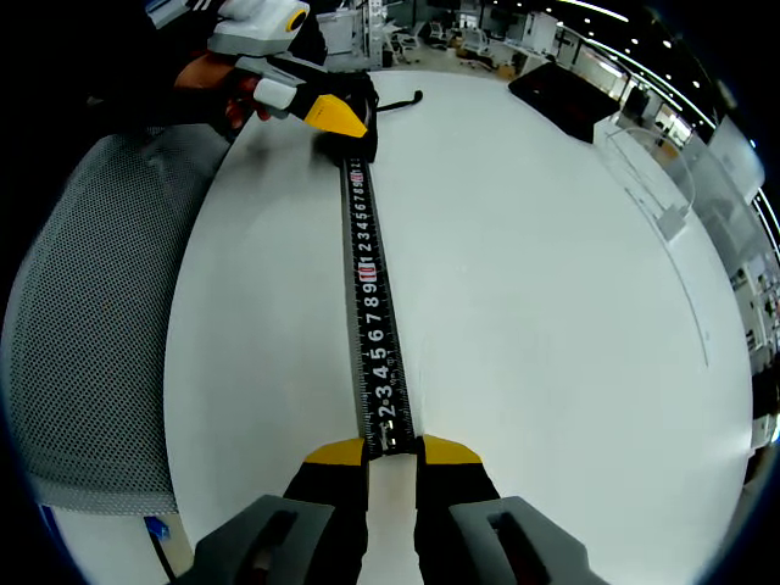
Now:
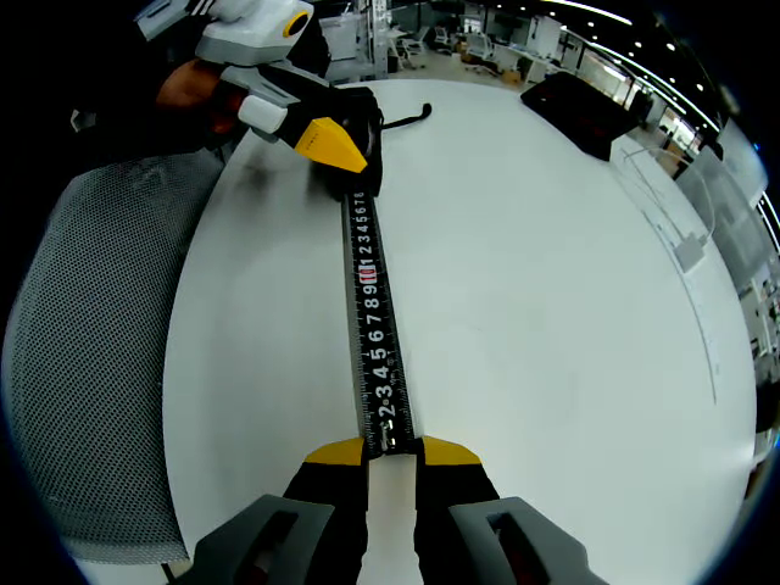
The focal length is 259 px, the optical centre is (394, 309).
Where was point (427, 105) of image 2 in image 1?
[418, 91]
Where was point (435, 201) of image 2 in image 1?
[425, 172]
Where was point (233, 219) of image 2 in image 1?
[238, 192]
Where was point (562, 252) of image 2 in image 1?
[544, 217]
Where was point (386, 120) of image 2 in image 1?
[381, 103]
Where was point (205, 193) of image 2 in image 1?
[209, 173]
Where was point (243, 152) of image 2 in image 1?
[246, 136]
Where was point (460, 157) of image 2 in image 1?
[448, 137]
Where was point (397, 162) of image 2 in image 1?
[391, 141]
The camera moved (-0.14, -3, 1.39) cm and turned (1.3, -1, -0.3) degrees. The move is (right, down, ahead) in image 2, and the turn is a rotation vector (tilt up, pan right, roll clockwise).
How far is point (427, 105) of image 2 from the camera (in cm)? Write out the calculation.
Match in image 1: (418, 91)
Lens distortion: too large to triangulate
Estimated depth ~ 29.3 cm
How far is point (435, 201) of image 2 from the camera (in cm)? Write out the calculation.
Match in image 1: (425, 172)
Lens distortion: too large to triangulate
Estimated depth ~ 19.7 cm
